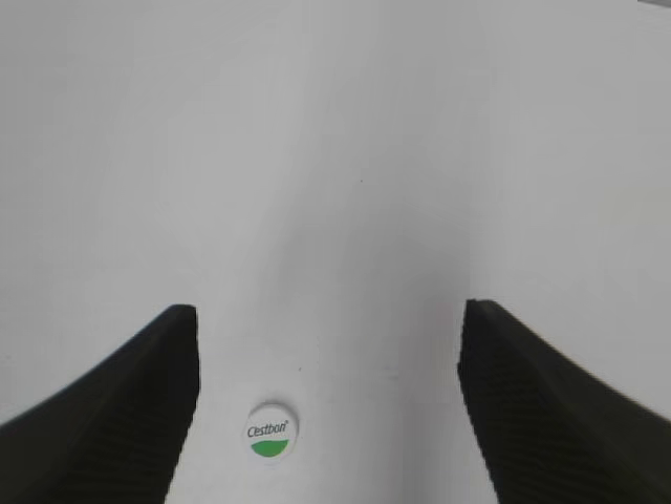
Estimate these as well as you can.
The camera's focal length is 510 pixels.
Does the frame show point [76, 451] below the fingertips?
Yes.

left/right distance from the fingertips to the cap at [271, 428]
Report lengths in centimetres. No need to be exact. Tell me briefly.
I'd say 3 centimetres to the left.

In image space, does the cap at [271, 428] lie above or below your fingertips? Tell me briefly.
In the image, the cap at [271, 428] is below the fingertips.

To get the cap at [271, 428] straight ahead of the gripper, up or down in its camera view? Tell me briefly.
Down.

